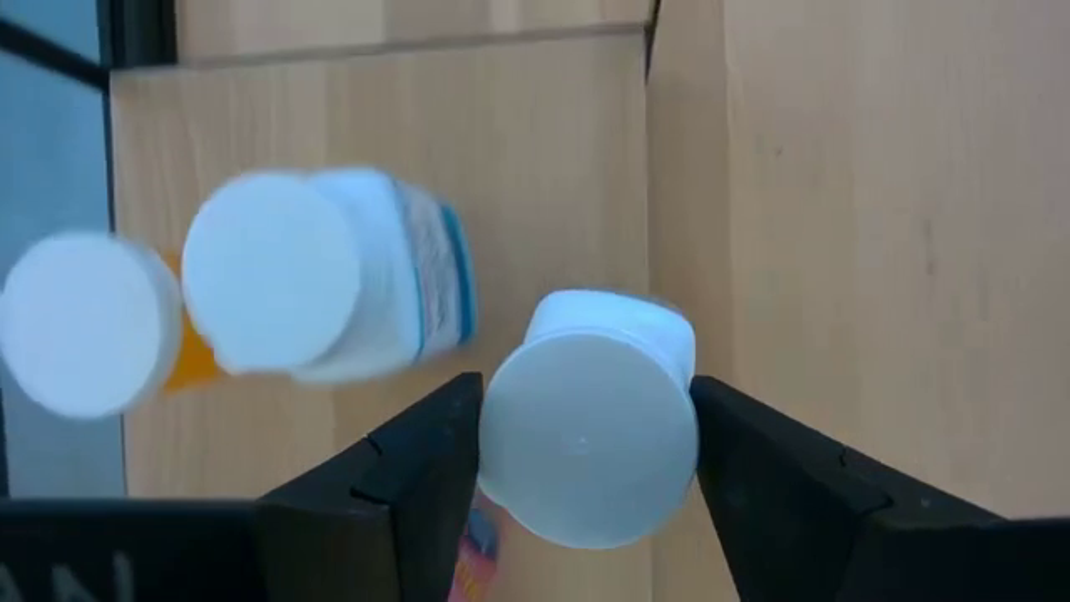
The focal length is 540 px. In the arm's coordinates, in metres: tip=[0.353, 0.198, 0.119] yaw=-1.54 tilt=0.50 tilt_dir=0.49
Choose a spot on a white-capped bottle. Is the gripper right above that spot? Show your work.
White-capped bottle: pixel (589, 432)
Going straight down, the gripper lands at: (589, 400)
Gap right in the image ≈ 0.003 m
Gap up in the image ≈ -0.004 m
Image right, in the arm's axes = (cos(yaw), sin(yaw)) = (cos(-1.54), sin(-1.54)) = (0.031, -1.000)
Image up, in the arm's axes = (-sin(yaw), cos(yaw)) = (1.000, 0.031)
Move = gap right · image right + gap up · image up = 0.003 · (0.031, -1.000) + (-0.004) · (1.000, 0.031) = (-0.004, -0.003) m
Goal = tip + move = (0.353, 0.198) + (-0.004, -0.003) = (0.349, 0.195) m
Length of the move = √((-0.004)² + (-0.003)²) = 0.005 m
Lined up (within 0.02 m)? 0.005 < 0.02, so yes
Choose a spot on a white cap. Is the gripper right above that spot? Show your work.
White cap: pixel (92, 326)
Going straight down, the gripper lands at: (589, 400)
Gap right in the image ≈ -0.122 m
Gap up in the image ≈ 0.017 m
Image right, in the arm's axes = (cos(yaw), sin(yaw)) = (cos(-1.54), sin(-1.54)) = (0.031, -1.000)
Image up, in the arm's axes = (-sin(yaw), cos(yaw)) = (1.000, 0.031)
Move = gap right · image right + gap up · image up = -0.122 · (0.031, -1.000) + 0.017 · (1.000, 0.031) = (0.013, 0.123) m
Goal = tip + move = (0.353, 0.198) + (0.013, 0.123) = (0.366, 0.321) m
Length of the move = √(0.013² + 0.123²) = 0.124 m
Lined up (within 0.02 m)? 0.124 ≥ 0.02, so no
